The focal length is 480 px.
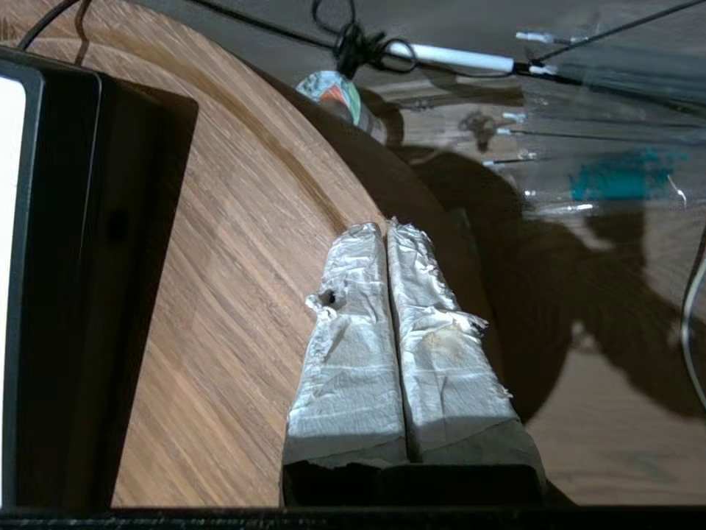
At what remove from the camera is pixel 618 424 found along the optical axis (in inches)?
27.73

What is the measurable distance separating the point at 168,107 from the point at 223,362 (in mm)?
92

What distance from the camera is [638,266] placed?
2.120 feet

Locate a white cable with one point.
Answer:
[687,308]

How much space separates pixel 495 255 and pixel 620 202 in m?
0.174

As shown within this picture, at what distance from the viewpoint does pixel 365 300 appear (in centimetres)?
9.4

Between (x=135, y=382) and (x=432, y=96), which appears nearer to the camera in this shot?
(x=135, y=382)

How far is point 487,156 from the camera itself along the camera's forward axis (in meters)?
0.690

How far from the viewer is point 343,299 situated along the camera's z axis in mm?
94

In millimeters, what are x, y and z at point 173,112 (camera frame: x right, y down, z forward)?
(-63, -53, 165)

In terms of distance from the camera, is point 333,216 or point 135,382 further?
point 135,382

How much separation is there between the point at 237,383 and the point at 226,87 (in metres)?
0.101

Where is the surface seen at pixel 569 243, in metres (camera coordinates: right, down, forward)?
(0.299, -0.030, 0.667)

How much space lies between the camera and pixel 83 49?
0.178 metres

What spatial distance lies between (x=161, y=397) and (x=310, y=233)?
9.2 centimetres

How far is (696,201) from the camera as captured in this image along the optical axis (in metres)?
0.593

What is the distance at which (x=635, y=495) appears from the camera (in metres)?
0.714

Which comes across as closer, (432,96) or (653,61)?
(653,61)
